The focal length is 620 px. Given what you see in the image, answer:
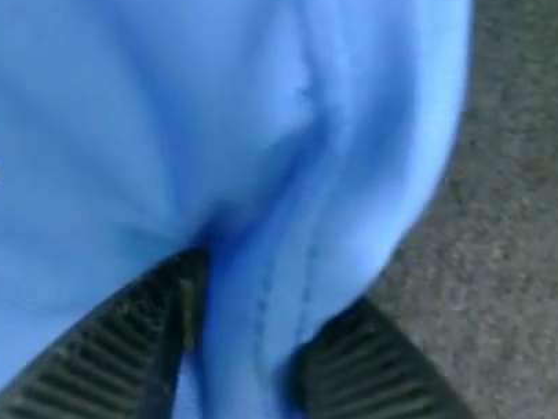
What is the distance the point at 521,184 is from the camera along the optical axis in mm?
120

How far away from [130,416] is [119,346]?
0.046 feet

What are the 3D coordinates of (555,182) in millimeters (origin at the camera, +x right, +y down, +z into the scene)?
(51, -5, 120)

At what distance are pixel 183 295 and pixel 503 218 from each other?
6.2cm

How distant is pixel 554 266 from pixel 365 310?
4.2 centimetres

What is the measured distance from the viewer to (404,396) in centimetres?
9.3

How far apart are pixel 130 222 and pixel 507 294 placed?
3.00 inches

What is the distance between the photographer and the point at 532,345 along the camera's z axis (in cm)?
13.3

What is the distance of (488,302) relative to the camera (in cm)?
13.0

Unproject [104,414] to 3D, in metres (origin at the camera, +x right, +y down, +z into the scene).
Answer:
(-0.024, 0.028, 0.088)

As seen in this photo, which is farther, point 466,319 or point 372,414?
point 466,319

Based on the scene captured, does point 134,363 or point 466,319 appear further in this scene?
point 466,319

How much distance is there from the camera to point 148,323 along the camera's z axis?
0.10m

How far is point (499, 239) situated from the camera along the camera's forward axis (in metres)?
0.12

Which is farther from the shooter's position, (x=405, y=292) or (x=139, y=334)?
(x=405, y=292)

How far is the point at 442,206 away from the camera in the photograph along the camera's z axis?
12.5 cm

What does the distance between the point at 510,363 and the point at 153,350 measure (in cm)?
7.6

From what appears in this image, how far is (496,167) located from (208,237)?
56mm

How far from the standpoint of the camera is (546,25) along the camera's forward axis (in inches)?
4.32

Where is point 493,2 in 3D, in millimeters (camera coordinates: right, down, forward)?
(37, -36, 109)

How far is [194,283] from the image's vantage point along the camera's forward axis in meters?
0.12
